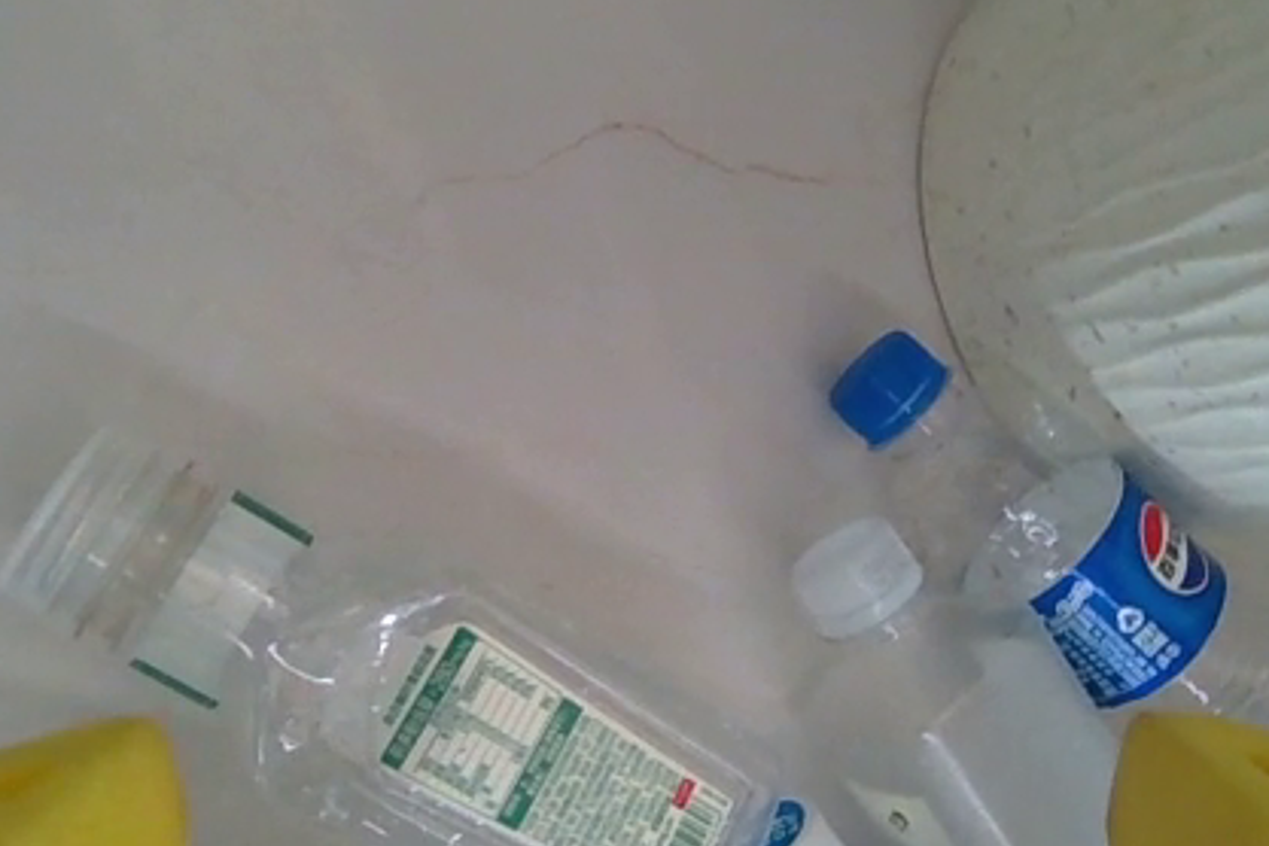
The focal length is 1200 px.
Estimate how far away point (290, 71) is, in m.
0.300
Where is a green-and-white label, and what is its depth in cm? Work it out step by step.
Location: (485, 731)
Edge pixels: (520, 839), (591, 711)
Size in pixels = sqrt((591 - 520)^2 + (839 - 711)^2) = 146 px
Physical size ≈ 2.7 cm
Distance = focal length * physical size / size in pixels = 1200 * 2.7 / 146 = 22.2 cm
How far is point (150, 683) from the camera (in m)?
0.259
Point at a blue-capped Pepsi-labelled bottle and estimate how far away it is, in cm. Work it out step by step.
Location: (1154, 625)
Edge pixels: (1031, 605), (1132, 479)
Size in pixels = sqrt((1132 - 1031)^2 + (605 - 479)^2) = 161 px
Physical size ≈ 4.5 cm
Distance = focal length * physical size / size in pixels = 1200 * 4.5 / 161 = 33.5 cm
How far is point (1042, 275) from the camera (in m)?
0.331
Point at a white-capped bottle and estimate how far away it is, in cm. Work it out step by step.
Location: (418, 713)
Edge pixels: (328, 822), (453, 578)
Size in pixels = sqrt((453 - 328)^2 + (822 - 578)^2) = 274 px
Physical size ≈ 5.0 cm
Distance = focal length * physical size / size in pixels = 1200 * 5.0 / 274 = 21.9 cm
